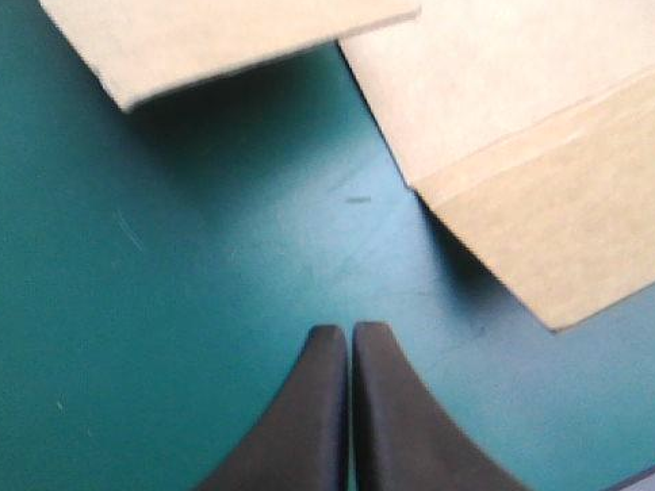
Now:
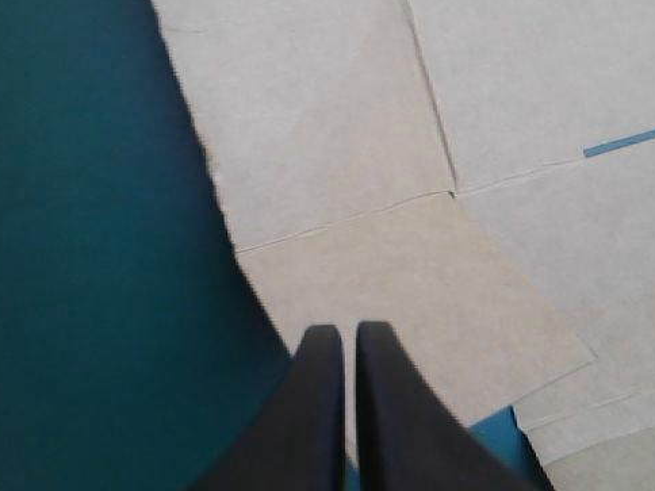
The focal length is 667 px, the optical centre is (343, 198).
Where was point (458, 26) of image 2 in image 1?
out of view
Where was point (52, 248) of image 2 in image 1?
out of view
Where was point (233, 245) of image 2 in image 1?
[66, 31]
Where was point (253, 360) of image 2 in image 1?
[103, 145]
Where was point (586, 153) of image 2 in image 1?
out of view
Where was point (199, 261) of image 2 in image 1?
[34, 53]
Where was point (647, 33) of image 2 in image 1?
out of view
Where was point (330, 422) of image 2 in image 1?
on the gripper
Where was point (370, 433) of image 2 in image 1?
on the gripper
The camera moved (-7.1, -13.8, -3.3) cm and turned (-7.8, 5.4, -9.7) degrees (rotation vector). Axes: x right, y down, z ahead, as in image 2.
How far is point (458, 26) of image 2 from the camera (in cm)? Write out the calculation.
In image 1: out of view, so can't triangulate
Depth ~ 28.6 cm
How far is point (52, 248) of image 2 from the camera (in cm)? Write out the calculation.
In image 1: out of view, so can't triangulate
Depth ~ 26.6 cm
